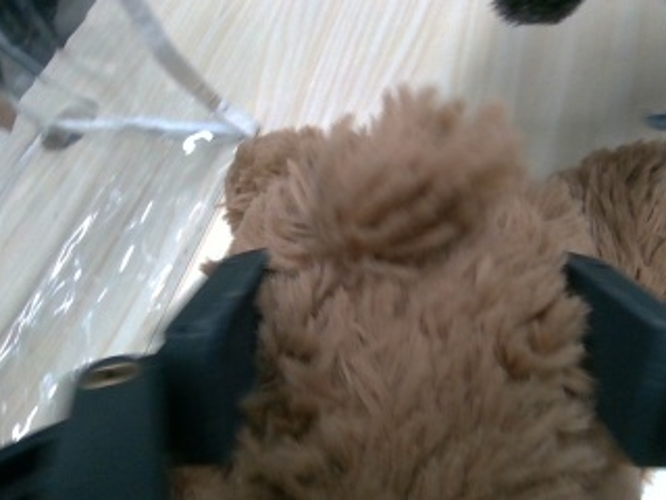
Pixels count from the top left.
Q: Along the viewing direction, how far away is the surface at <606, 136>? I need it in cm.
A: 20.4
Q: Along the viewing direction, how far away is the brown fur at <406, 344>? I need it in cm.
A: 8.6
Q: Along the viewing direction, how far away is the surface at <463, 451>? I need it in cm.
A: 7.9
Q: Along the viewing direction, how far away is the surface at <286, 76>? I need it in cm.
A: 30.2
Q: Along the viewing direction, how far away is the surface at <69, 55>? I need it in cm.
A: 41.0
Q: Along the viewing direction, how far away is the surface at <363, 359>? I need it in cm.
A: 8.6
